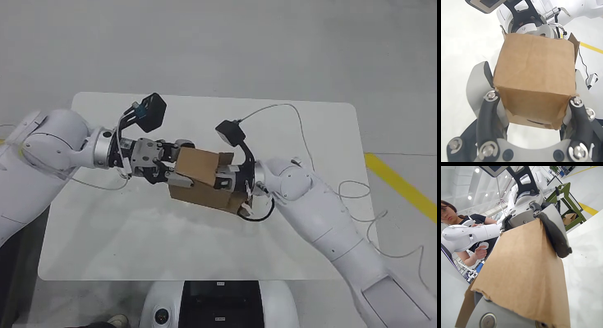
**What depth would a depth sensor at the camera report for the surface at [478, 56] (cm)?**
The camera's distance to the surface at [478, 56] comes out to 44.4 centimetres.

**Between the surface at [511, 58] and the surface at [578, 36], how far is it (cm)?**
Going straight from the surface at [578, 36] to the surface at [511, 58] covers 222.3 centimetres.

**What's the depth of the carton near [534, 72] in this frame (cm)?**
The carton near [534, 72] lies at roughly 10.4 centimetres from the camera.

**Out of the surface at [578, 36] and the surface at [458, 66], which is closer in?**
Looking at the surface at [578, 36] and the surface at [458, 66], the camera sits closer to the surface at [458, 66].

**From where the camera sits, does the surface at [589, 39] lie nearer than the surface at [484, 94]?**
No.

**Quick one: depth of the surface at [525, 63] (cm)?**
The camera is separated from the surface at [525, 63] by 11.0 centimetres.

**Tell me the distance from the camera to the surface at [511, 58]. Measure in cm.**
The distance between the lens and the surface at [511, 58] is 11.3 centimetres.

